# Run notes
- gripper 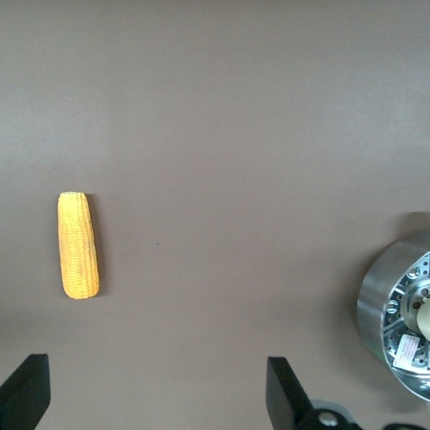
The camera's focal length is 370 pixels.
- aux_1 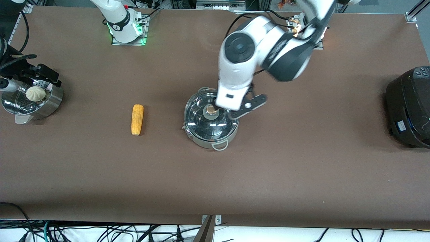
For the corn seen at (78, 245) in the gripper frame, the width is 2.0 inches.
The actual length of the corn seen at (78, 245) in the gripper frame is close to 6.0 inches.
